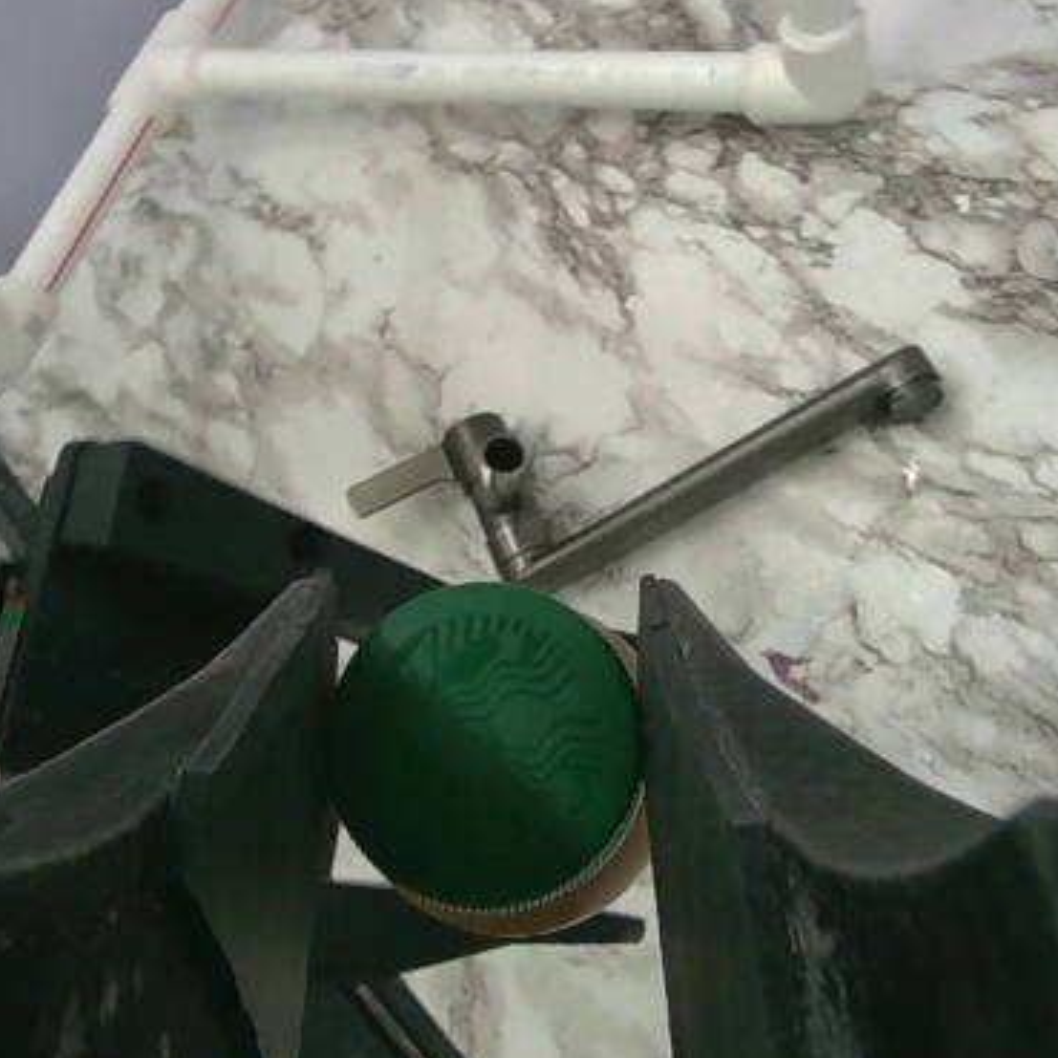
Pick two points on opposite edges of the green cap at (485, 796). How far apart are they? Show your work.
Physical size ≈ 3.8 cm
Endpoints: (485, 586), (485, 913)
Size in pixels = 913 - 586 = 327 px
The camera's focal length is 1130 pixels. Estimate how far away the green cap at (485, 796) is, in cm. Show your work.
Depth = focal length × physical size / size in pixels = 1130 × 3.8 / 327 = 13.1 cm
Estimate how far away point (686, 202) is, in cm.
50.9
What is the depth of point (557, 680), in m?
0.135
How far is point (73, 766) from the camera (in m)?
0.088
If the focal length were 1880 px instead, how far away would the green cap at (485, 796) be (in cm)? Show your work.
Depth = focal length × physical size / size in pixels = 1880 × 3.8 / 327 = 21.8 cm
